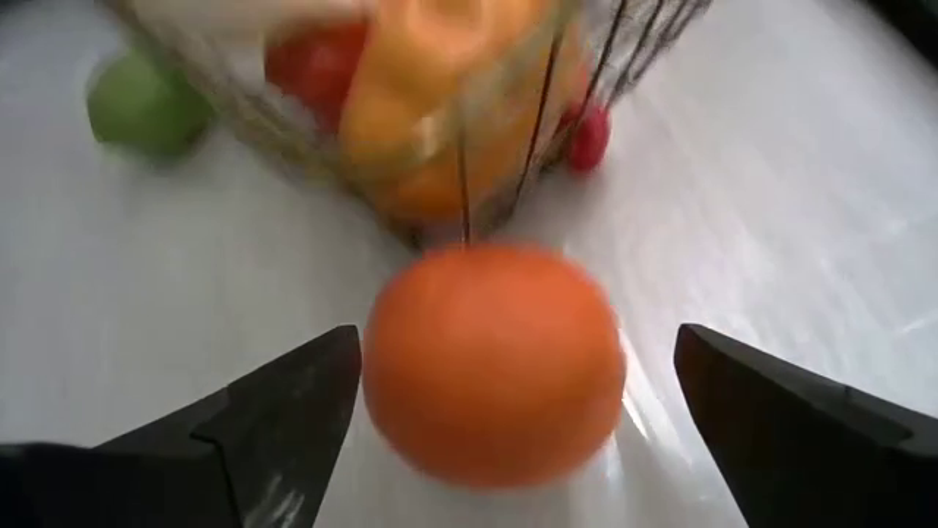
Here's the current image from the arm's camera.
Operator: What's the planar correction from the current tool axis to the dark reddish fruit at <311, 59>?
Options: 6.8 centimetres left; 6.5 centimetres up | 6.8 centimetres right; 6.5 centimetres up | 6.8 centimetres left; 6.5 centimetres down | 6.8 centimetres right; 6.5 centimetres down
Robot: 6.8 centimetres left; 6.5 centimetres up
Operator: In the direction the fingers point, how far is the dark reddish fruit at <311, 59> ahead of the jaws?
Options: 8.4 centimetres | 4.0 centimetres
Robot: 8.4 centimetres
